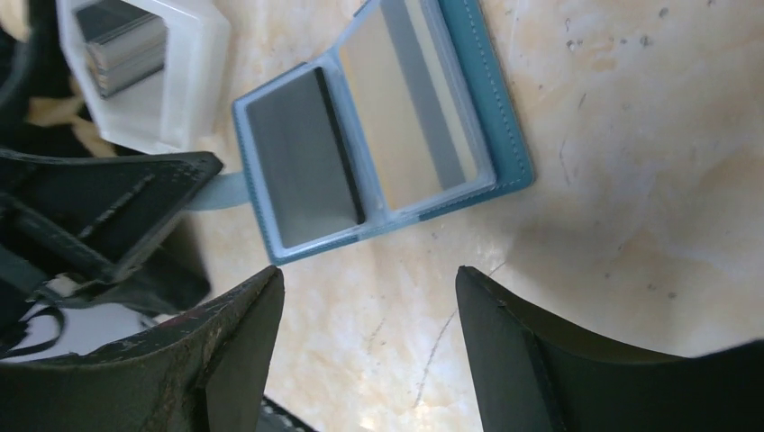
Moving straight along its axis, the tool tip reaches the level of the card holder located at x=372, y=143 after 7 centimeters.
